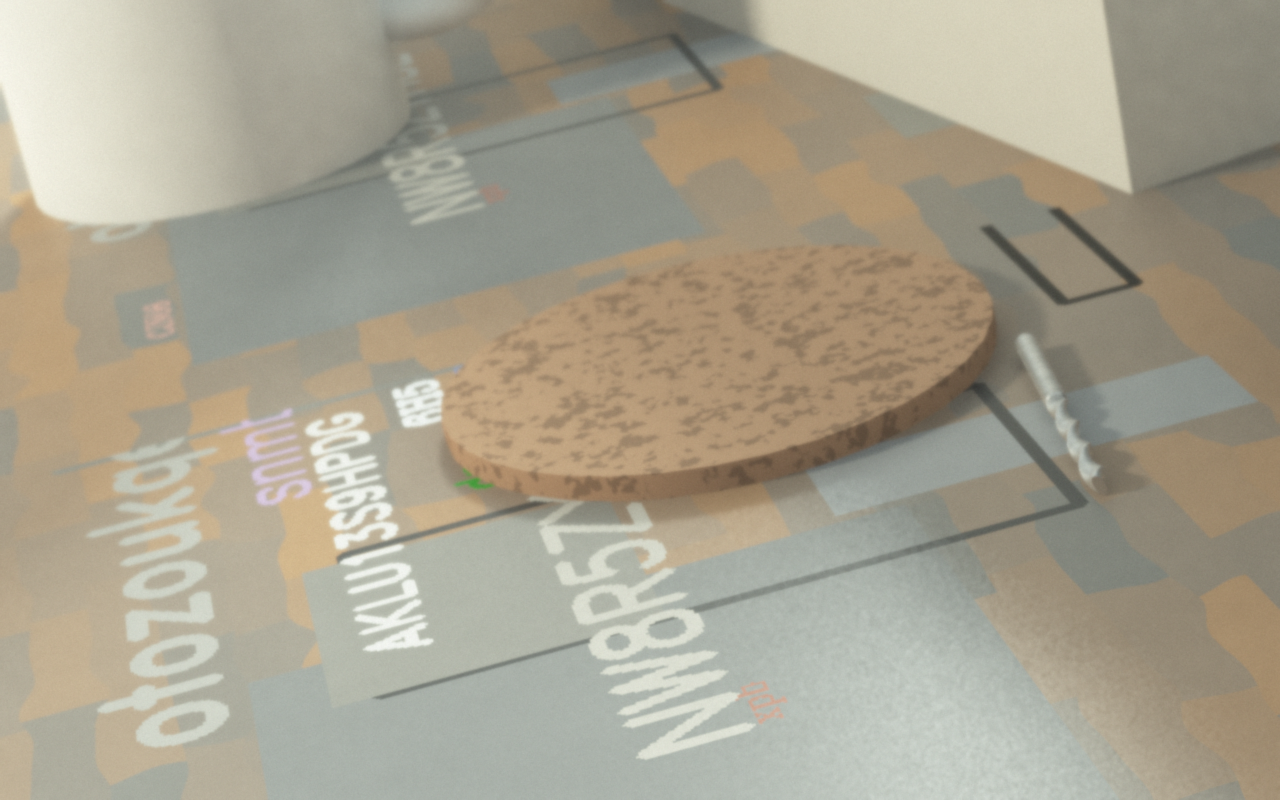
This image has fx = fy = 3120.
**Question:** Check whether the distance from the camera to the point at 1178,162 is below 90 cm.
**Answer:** Yes

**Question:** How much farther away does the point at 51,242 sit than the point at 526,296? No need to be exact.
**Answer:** 9 cm

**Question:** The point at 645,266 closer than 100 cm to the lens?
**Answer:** Yes

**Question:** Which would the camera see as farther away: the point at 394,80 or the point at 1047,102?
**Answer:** The point at 394,80

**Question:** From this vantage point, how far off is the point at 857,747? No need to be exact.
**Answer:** 37 cm

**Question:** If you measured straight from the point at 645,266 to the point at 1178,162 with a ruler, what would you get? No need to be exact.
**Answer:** 9 cm

